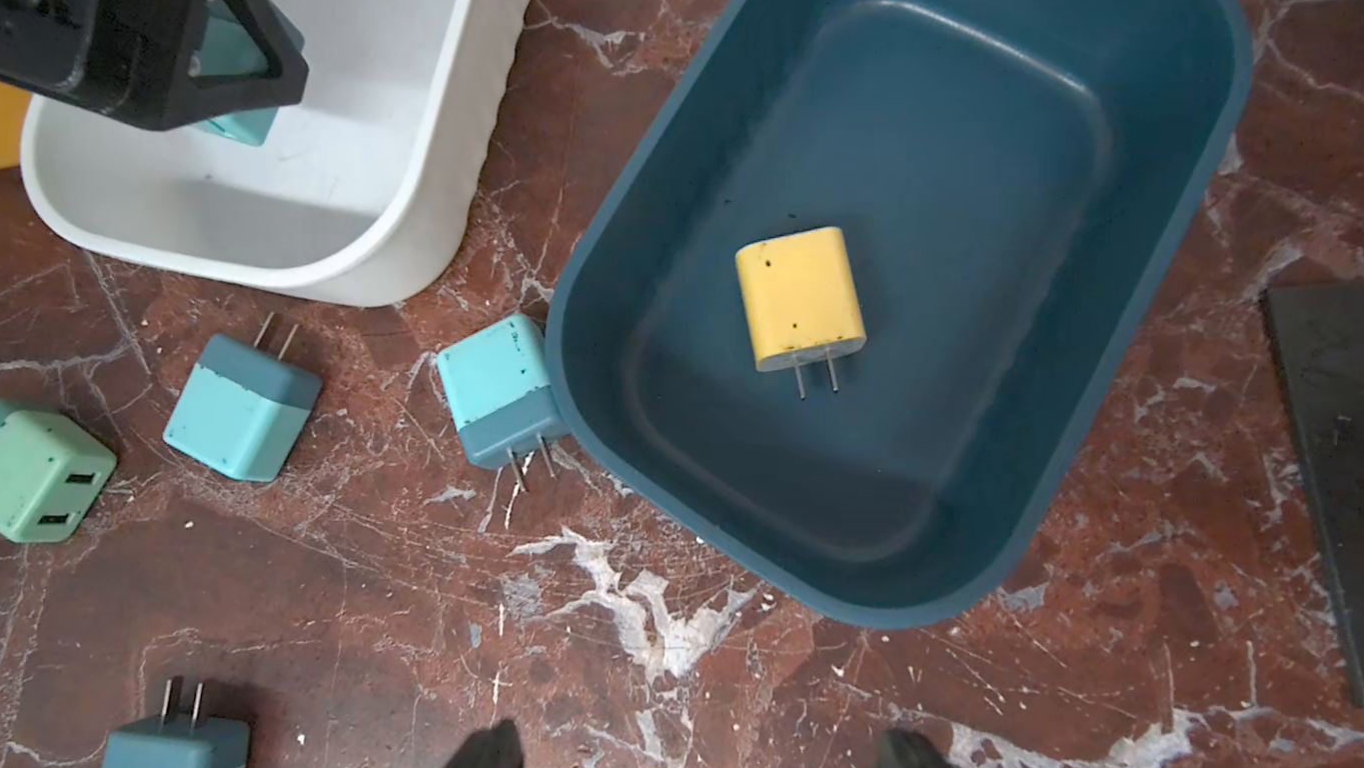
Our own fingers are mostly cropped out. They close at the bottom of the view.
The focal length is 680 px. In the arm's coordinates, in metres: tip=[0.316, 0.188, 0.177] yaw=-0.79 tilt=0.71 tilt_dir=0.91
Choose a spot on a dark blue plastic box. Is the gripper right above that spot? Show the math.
Dark blue plastic box: pixel (969, 72)
Spot straight below the gripper: (741, 628)
Error right in the picture ≈ 0.101 m
Error up in the picture ≈ 0.217 m
Picture right, in the arm's axes = (cos(yaw), sin(yaw)) = (cos(-0.79), sin(-0.79)) = (0.704, -0.710)
Picture up, in the arm's axes = (-sin(yaw), cos(yaw)) = (0.710, 0.704)
Move = error right · picture right + error up · picture up = 0.101 · (0.704, -0.710) + 0.217 · (0.710, 0.704) = (0.225, 0.081) m
Target = tip + move = (0.316, 0.188) + (0.225, 0.081) = (0.541, 0.269) m
Distance to move = √(0.225² + 0.081²) = 0.239 m
Lined up (within 0.02 m)? 0.239 ≥ 0.02, so no
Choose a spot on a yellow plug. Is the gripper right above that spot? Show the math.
Yellow plug: pixel (796, 276)
Spot straight below the gripper: (741, 628)
Error right in the picture ≈ 0.023 m
Error up in the picture ≈ 0.121 m
Picture right, in the arm's axes = (cos(yaw), sin(yaw)) = (cos(-0.79), sin(-0.79)) = (0.704, -0.710)
Picture up, in the arm's axes = (-sin(yaw), cos(yaw)) = (0.710, 0.704)
Move = error right · picture right + error up · picture up = 0.023 · (0.704, -0.710) + 0.121 · (0.710, 0.704) = (0.102, 0.069) m
Target = tip + move = (0.316, 0.188) + (0.102, 0.069) = (0.418, 0.257) m
Distance to move = √(0.102² + 0.069²) = 0.123 m
Lined up (within 0.02 m)? 0.123 ≥ 0.02, so no
